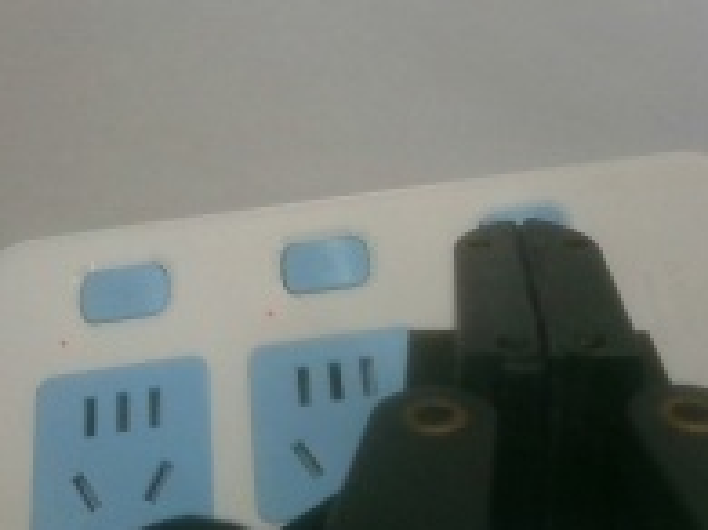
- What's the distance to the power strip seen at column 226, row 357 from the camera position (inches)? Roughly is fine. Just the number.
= 6
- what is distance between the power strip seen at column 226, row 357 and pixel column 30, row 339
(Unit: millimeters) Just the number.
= 41
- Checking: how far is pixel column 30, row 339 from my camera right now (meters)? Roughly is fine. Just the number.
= 0.17
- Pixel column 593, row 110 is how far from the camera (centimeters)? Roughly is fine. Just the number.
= 21
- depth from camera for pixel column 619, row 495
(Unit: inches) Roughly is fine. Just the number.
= 3
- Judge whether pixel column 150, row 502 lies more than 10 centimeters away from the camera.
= Yes
